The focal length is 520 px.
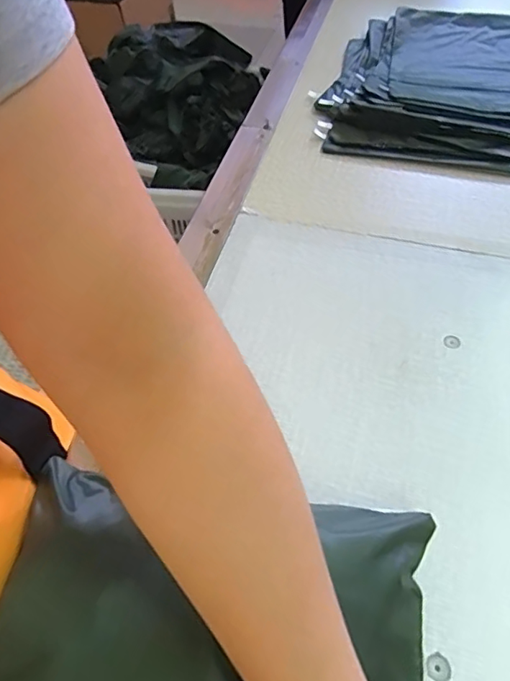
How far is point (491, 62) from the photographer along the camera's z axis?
700 millimetres

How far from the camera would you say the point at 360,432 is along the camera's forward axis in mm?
414

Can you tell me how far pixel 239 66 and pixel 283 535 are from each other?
1486 mm

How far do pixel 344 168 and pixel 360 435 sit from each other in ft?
1.124

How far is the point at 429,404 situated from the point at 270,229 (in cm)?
24.4

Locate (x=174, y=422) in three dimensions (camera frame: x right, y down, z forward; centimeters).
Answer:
(-3.3, 3.3, 21.5)

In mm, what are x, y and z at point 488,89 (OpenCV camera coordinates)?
(318, -340, 662)

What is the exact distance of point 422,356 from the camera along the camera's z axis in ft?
1.475

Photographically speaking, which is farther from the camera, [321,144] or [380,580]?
[321,144]

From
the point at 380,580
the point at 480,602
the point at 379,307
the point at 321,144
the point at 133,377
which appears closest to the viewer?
the point at 133,377

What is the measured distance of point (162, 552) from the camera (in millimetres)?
236

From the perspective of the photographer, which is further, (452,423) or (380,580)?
(452,423)

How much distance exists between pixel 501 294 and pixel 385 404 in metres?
0.169

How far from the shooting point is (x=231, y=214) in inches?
22.15

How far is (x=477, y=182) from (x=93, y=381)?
0.526m

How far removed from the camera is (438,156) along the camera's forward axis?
59.7 cm

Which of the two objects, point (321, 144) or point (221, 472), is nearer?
point (221, 472)

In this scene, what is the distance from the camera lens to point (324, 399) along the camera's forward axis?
0.425 meters

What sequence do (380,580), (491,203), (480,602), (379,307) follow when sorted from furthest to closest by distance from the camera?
(491,203) → (379,307) → (480,602) → (380,580)

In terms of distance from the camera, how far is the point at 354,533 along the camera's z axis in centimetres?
31.8

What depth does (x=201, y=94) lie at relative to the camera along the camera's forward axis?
1337 mm

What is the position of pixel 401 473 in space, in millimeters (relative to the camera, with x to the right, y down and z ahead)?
(110, 99, 397)

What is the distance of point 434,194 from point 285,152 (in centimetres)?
18.6
